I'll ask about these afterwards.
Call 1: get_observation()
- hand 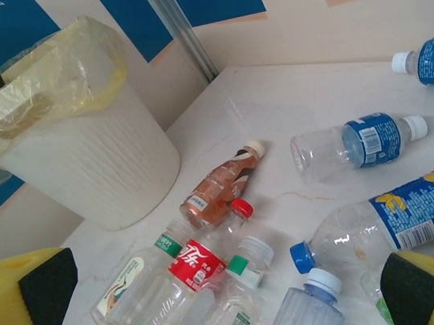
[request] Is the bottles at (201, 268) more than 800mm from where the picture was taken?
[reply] no
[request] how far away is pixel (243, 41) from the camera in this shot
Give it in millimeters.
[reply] 705mm
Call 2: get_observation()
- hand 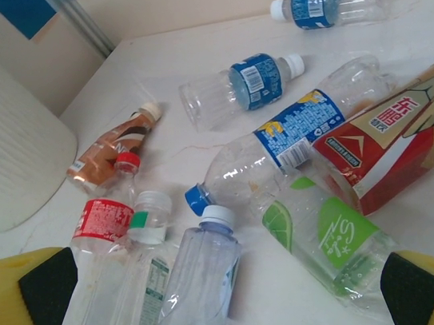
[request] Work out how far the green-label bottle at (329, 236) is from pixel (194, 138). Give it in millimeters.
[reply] 259mm
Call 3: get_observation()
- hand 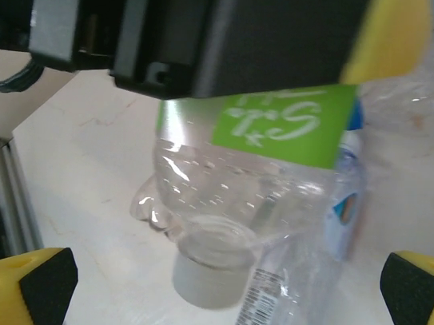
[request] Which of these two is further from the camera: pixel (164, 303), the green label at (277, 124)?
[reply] pixel (164, 303)
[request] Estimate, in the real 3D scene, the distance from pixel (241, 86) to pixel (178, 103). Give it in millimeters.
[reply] 28mm
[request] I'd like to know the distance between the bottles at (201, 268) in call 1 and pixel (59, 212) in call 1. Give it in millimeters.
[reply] 464mm
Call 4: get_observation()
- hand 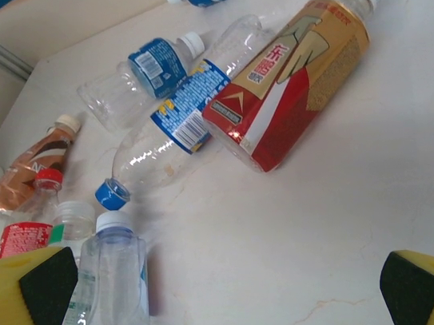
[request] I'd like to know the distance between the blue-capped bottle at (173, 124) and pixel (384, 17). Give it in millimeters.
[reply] 218mm
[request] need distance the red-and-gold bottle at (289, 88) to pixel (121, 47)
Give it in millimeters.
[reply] 411mm
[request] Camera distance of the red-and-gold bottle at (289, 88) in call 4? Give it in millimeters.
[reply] 227mm
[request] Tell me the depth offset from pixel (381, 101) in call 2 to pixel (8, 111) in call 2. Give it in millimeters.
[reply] 196mm
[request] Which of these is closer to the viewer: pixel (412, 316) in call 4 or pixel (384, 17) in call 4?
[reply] pixel (412, 316) in call 4
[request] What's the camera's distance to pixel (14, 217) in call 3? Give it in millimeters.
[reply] 447mm
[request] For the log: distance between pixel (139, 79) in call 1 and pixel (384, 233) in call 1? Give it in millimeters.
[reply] 642mm
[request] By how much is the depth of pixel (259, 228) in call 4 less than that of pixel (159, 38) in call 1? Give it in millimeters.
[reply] 520mm
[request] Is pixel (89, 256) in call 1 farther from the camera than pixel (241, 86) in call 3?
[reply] yes
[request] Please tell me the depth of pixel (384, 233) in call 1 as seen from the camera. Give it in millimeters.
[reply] 284mm
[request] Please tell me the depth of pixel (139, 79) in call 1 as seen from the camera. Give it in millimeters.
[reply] 758mm
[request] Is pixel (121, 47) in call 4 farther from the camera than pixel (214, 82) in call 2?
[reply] yes
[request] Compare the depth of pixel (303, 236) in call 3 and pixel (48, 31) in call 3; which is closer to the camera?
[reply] pixel (48, 31) in call 3
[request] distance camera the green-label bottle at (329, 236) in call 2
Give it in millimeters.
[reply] 219mm
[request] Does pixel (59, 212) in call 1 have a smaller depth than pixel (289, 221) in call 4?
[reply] no
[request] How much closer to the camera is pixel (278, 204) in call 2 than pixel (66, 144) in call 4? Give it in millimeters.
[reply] 202mm
